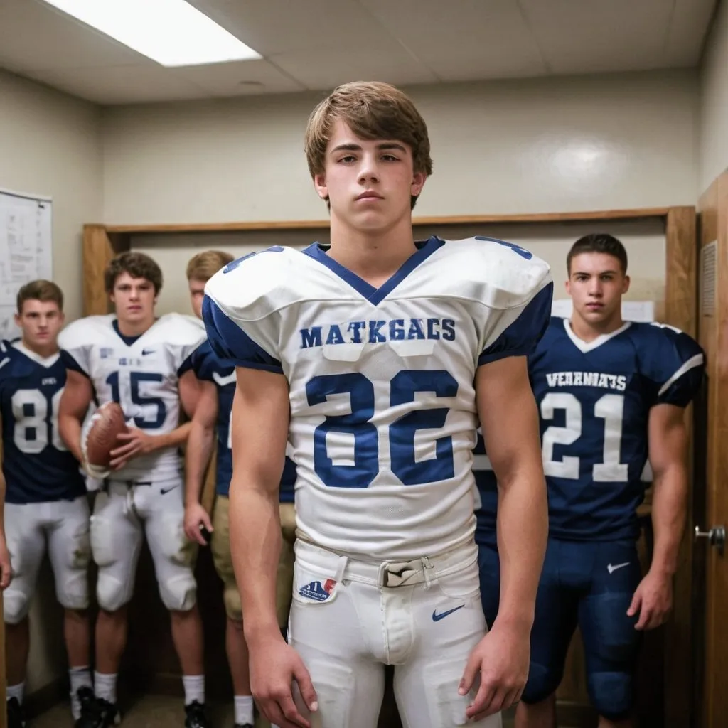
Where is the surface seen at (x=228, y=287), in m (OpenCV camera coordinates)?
(-0.21, -0.12, 1.28)

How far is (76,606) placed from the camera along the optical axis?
8.98ft

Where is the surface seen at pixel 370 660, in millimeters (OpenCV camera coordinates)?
(10, 451, 1264)

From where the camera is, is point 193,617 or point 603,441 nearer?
point 603,441

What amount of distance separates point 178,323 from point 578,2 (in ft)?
5.06

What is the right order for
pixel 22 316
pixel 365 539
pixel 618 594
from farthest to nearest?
pixel 22 316 → pixel 618 594 → pixel 365 539

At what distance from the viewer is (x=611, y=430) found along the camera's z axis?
2.16 metres

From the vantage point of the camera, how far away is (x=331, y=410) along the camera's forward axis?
1.27 m

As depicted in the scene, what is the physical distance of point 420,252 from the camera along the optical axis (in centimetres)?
132

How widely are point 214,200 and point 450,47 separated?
1.15 m

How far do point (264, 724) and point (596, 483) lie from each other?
1.44 m

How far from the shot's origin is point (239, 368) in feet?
4.35

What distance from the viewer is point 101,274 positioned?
10.4 feet

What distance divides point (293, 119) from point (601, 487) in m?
1.82

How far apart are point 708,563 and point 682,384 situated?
480 mm

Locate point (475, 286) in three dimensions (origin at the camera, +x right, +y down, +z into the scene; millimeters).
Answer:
(168, -116, 1245)

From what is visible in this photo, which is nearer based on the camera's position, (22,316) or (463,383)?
(463,383)

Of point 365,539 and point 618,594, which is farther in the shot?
point 618,594

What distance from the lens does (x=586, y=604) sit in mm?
2145

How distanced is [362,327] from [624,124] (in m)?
1.97

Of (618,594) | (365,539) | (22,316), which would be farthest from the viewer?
(22,316)

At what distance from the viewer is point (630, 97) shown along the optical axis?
9.27ft

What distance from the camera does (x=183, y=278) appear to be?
330cm
